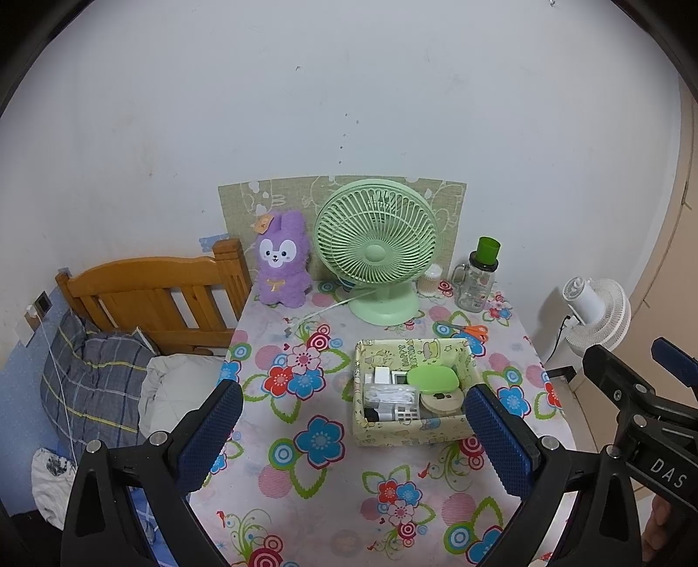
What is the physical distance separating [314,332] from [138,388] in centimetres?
63.4

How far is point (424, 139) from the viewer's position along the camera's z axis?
1.603 ft

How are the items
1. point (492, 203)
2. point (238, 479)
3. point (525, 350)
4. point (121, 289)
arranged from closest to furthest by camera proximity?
point (238, 479) → point (525, 350) → point (492, 203) → point (121, 289)

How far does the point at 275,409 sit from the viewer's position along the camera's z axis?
1.444 feet

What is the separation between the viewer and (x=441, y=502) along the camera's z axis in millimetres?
310

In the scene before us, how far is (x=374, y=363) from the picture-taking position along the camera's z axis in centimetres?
46.8

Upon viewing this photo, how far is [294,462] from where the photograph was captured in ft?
1.209

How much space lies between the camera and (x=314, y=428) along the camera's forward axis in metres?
0.415

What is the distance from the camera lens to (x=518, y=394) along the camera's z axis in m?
0.444

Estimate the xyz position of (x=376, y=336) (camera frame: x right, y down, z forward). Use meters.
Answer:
(0.053, 0.068, 0.576)

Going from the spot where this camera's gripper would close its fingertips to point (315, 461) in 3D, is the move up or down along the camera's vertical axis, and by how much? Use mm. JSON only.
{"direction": "down", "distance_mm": 214}

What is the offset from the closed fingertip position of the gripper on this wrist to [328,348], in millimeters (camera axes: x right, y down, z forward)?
(-49, 56, 420)

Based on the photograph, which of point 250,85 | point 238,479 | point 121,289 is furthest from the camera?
point 121,289

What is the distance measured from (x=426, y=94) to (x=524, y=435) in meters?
0.605

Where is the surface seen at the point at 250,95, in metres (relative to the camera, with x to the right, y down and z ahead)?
(-0.214, -0.438, 0.402)

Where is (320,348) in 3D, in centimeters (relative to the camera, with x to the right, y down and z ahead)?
(-6.6, 9.0, 55.1)

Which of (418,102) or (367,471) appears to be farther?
(418,102)

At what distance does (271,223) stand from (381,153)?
294 mm

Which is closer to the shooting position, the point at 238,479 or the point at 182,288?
the point at 238,479

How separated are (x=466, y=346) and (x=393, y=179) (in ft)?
1.285

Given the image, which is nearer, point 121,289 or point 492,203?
point 492,203

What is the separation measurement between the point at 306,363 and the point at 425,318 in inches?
11.48

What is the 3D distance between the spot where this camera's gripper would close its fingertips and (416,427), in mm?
249

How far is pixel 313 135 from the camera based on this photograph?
48.0 centimetres

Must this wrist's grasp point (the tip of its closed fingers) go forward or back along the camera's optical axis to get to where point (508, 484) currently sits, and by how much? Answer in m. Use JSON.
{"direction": "back", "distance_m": 0.067}

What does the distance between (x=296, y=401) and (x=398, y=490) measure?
23.6 cm

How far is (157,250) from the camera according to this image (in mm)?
628
